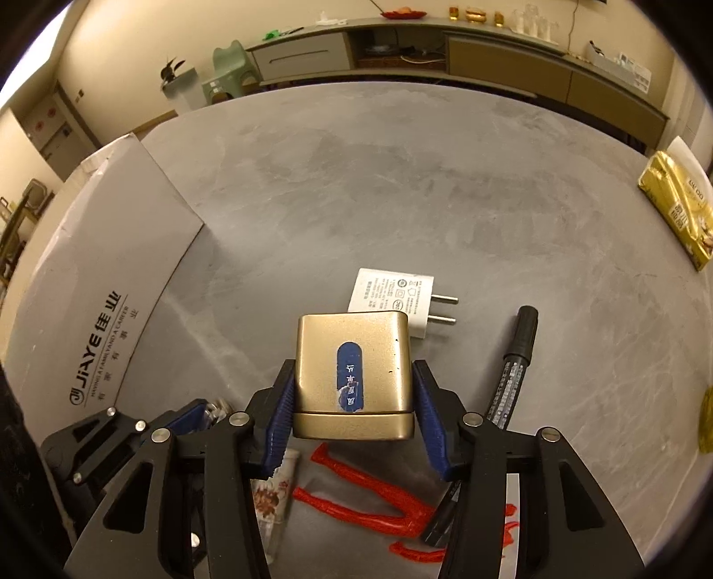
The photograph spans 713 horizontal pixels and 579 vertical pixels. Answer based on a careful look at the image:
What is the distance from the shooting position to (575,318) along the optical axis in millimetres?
135

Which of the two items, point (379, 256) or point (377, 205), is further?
point (377, 205)

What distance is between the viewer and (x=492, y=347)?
0.461ft

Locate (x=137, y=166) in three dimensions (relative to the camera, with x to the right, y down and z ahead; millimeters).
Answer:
(-166, -98, 144)

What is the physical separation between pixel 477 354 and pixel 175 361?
20.8 centimetres

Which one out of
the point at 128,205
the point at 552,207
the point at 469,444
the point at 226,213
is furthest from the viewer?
the point at 226,213

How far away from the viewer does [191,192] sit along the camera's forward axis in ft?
0.895

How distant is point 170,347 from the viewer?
0.180 m

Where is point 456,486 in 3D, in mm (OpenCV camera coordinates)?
(45, 84, 92)

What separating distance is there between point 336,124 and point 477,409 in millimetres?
312

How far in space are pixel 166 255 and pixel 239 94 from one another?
1.872m

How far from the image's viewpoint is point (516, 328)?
13.3cm

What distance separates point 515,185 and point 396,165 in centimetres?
10.6

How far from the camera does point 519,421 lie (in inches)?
4.66

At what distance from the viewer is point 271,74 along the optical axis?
121.8 centimetres

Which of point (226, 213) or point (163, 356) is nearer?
point (163, 356)

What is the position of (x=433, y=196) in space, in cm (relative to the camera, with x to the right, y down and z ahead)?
(6.2, -7.6, 19.7)

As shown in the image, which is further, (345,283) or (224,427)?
(345,283)

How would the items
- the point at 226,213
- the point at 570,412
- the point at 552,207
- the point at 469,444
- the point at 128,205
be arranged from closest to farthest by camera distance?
the point at 469,444 → the point at 570,412 → the point at 128,205 → the point at 552,207 → the point at 226,213

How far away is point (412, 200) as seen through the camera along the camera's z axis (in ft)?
0.653

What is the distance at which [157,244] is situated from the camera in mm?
189

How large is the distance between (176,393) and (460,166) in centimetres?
29.4

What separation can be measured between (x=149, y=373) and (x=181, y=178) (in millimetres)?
267
